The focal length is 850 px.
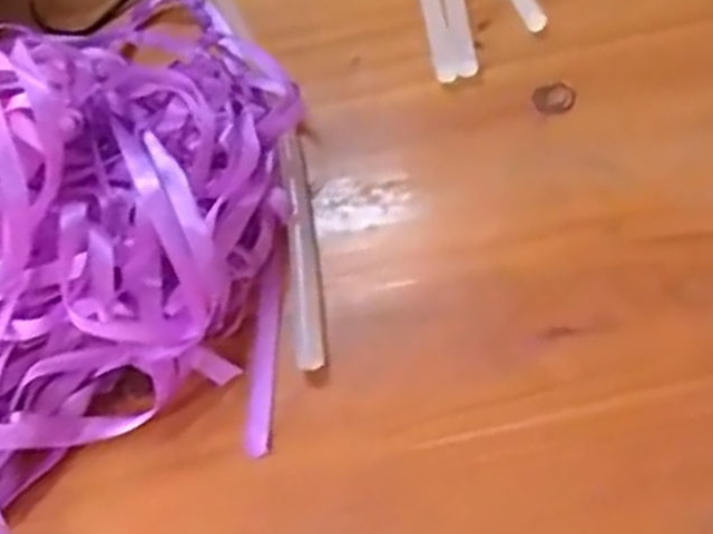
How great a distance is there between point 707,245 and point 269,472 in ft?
0.69

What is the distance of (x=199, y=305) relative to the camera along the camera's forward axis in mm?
368

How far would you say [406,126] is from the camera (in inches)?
17.50

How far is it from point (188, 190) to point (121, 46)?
0.606 feet

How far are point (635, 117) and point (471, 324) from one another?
0.465ft

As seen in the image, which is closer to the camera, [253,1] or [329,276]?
[329,276]

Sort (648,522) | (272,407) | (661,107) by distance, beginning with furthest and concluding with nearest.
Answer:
(661,107), (272,407), (648,522)

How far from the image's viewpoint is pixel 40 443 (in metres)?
0.37

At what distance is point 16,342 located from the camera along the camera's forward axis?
37.3cm

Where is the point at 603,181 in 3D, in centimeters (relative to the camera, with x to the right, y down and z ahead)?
(11.6, -4.0, 39.2)

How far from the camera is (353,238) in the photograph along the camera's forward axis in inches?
15.97

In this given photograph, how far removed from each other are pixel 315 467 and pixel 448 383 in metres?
0.06

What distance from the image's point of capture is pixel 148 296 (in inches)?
14.59

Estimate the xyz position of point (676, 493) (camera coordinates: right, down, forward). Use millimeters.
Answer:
(116, 82, 306)

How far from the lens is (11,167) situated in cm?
38.5

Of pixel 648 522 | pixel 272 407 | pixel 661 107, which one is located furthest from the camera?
pixel 661 107

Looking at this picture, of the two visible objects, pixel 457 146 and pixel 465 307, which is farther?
pixel 457 146

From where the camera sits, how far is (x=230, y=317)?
39.3cm

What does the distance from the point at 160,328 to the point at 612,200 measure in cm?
20.8

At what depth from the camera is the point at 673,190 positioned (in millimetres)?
381

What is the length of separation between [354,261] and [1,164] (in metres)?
0.16

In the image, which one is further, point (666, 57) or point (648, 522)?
point (666, 57)

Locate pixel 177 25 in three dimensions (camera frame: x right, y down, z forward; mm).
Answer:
(-116, -157, 549)
